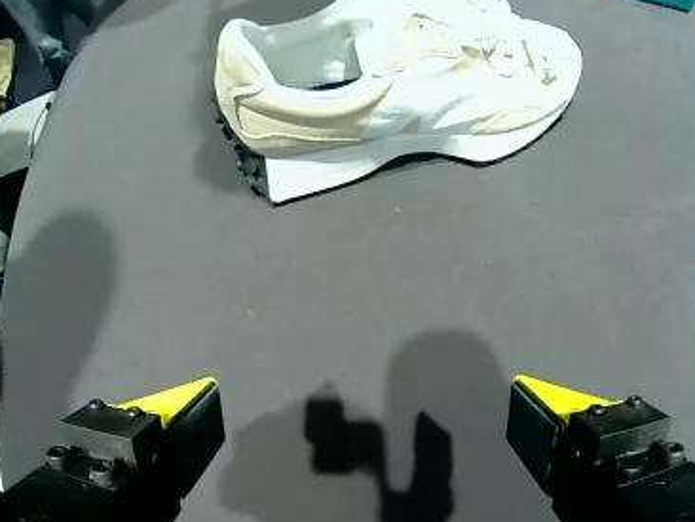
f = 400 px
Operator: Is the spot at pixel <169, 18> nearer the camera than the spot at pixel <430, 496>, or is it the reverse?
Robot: spot at pixel <430, 496>
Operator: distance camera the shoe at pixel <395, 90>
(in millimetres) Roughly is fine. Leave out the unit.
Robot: 217
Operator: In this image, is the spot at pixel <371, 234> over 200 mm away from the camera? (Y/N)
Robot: Y
